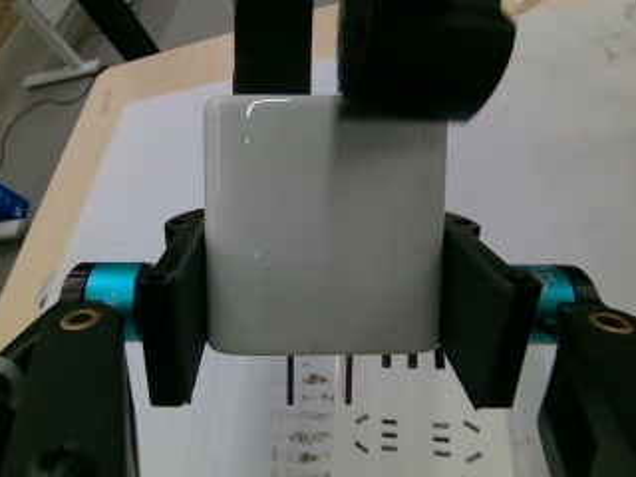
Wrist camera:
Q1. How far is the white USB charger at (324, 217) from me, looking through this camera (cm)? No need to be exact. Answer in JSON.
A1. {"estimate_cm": 9}

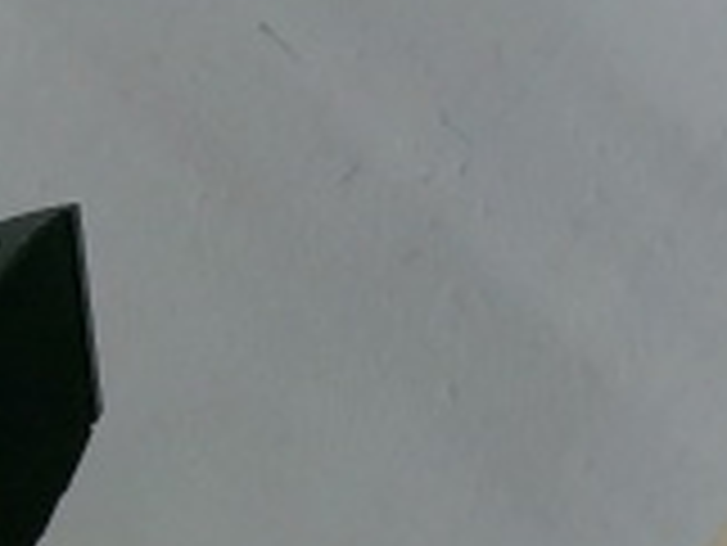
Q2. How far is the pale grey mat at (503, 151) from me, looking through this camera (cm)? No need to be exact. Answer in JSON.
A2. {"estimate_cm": 27}

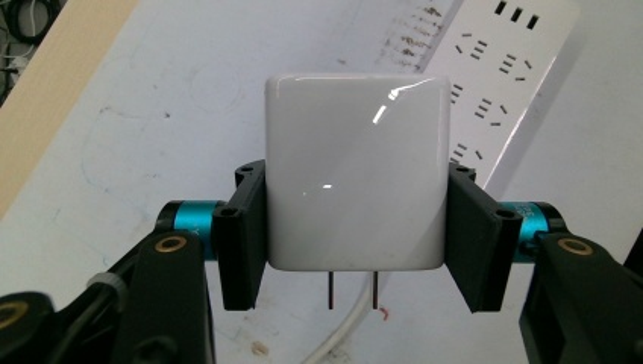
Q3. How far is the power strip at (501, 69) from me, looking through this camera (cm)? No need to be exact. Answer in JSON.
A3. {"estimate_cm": 26}

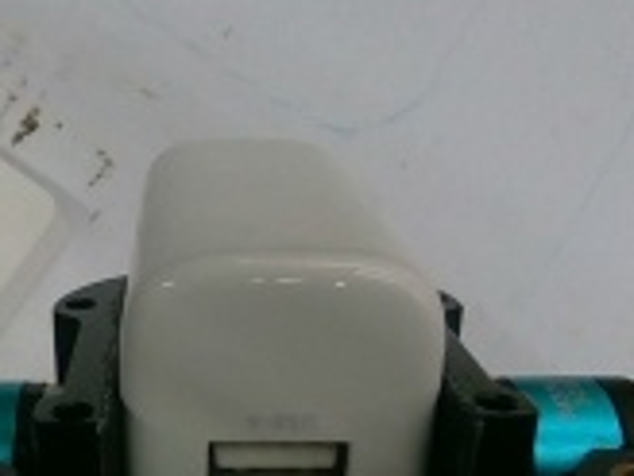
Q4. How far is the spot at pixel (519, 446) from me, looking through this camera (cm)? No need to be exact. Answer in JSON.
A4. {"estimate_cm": 8}

